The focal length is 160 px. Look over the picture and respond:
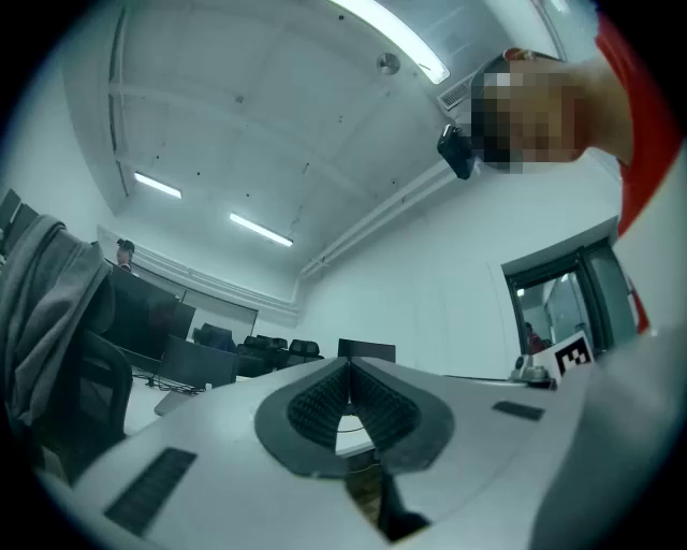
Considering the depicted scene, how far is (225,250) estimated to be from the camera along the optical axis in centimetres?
316.9

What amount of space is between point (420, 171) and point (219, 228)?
4.11 metres

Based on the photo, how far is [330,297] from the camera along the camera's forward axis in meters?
2.98

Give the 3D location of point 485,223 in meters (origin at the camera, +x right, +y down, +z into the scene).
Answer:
(1.363, -0.499, 1.238)

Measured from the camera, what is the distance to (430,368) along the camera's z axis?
121.1 centimetres

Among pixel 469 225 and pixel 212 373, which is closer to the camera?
pixel 212 373

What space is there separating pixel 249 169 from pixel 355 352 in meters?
2.89

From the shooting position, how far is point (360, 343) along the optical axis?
1.19 m

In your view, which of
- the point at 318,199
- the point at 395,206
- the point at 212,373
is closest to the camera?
the point at 212,373

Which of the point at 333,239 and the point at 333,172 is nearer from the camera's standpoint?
the point at 333,172

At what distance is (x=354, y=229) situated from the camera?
2.26 meters

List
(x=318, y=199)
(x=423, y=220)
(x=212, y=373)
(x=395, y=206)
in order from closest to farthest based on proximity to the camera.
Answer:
(x=212, y=373) → (x=423, y=220) → (x=395, y=206) → (x=318, y=199)

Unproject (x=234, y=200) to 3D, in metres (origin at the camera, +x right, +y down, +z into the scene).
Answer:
(-2.071, -1.412, 2.541)

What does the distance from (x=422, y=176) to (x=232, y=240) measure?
3.94 m

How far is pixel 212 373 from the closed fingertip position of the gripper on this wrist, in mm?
1008

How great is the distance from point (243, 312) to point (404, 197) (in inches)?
151.65

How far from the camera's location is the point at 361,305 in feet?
7.33

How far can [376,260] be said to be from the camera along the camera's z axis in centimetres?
234.9

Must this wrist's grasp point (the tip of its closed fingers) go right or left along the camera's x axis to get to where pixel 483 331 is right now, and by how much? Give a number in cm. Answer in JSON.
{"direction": "right", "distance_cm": 107.6}

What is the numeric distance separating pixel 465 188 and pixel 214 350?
2.70 metres

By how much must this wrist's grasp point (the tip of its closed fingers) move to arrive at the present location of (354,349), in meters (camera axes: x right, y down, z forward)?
(0.066, 0.501, 1.034)

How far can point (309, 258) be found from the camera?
13.053 feet

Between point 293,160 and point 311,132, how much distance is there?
1.605ft

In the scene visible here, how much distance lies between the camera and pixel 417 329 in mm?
1475

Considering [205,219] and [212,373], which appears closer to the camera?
[212,373]

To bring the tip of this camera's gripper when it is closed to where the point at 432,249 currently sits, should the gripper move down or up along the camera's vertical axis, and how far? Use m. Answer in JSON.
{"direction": "up", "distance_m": 0.341}

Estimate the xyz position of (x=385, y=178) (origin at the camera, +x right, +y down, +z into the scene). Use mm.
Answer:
(606, -1429, 2150)
